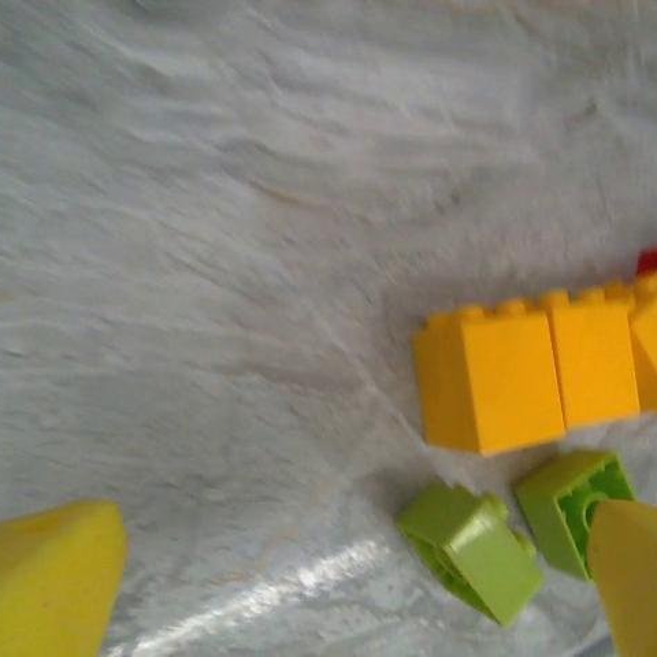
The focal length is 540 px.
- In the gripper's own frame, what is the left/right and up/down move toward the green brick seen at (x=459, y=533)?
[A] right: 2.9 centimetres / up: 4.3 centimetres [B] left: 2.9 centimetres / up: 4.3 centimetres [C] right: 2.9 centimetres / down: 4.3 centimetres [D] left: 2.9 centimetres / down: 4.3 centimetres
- C
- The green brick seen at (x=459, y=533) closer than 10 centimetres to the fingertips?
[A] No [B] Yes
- B
